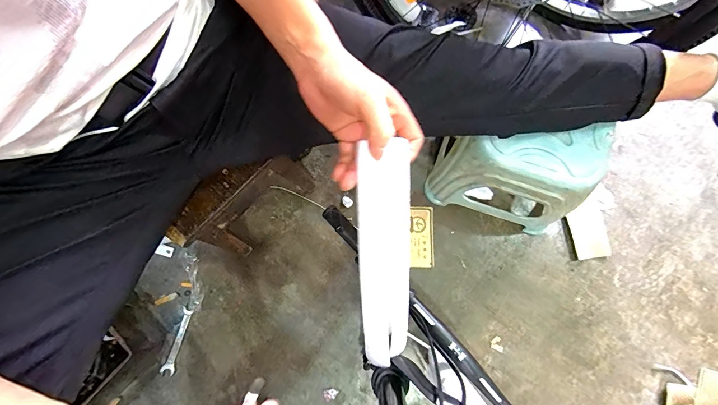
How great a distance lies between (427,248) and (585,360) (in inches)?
15.12

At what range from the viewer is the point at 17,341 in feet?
1.022

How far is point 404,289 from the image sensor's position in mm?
388

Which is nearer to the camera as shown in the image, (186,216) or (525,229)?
(186,216)

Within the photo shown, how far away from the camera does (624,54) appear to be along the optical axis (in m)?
0.495

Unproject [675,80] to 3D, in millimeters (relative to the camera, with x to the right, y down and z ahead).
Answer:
(483, -186, 521)

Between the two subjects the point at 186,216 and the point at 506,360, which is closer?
the point at 186,216

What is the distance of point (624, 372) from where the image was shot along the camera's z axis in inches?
26.87

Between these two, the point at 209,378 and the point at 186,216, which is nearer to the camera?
the point at 186,216

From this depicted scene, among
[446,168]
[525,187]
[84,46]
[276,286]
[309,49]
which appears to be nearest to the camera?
[84,46]

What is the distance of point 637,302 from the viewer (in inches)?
28.18

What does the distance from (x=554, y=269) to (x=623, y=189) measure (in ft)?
0.799

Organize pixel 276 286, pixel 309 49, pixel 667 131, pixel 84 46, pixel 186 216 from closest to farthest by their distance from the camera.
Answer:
pixel 84 46 → pixel 309 49 → pixel 186 216 → pixel 276 286 → pixel 667 131

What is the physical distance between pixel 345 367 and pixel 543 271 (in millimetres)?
464

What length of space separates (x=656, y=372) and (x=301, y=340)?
0.713m

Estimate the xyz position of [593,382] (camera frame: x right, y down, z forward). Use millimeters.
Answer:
(468, 358, 683)

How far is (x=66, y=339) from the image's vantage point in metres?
0.344

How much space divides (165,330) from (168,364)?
6.9 cm

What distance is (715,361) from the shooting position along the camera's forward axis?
0.685m

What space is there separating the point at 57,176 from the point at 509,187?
60.5cm

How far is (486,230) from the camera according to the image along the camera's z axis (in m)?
0.748

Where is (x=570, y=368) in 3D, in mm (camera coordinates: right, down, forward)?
(426, 334, 688)

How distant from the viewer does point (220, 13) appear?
36.7 centimetres
